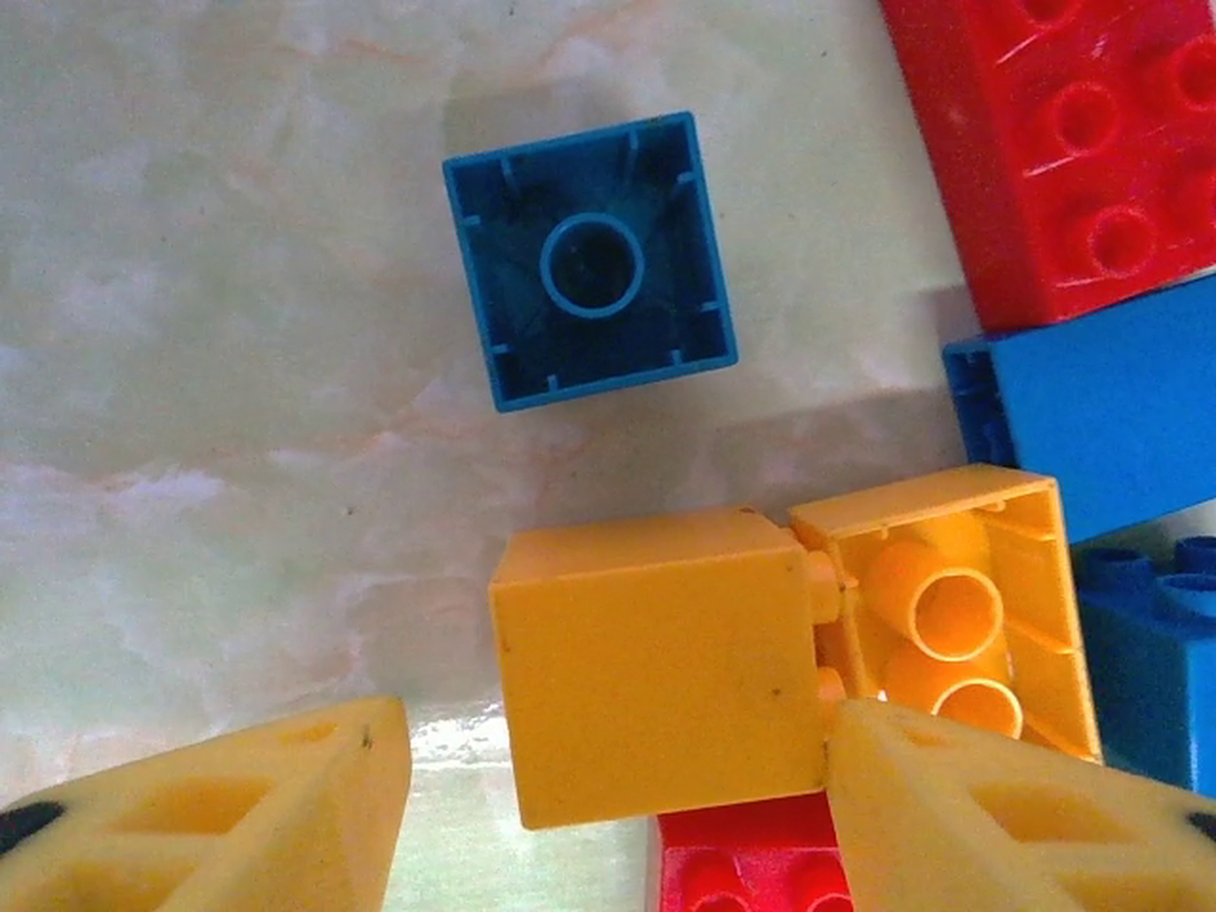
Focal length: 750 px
Suppose I rotate this shot 90° clockwise to make it portrait. Will the red brick at 1063,152 sit higher or lower in the frame than the yellow brick at 656,665?
A. higher B. lower
Answer: B. lower
Drawing a vertical divider line midway between the red brick at 1063,152 and the upturned blue brick at 589,255, which side of it is the red brick at 1063,152 on, left or right?
A. right B. left
Answer: A. right
If someone viewed this photo upside down, would the yellow brick at 656,665 look lower than the red brick at 1063,152 to them?
A. yes B. no
Answer: B. no
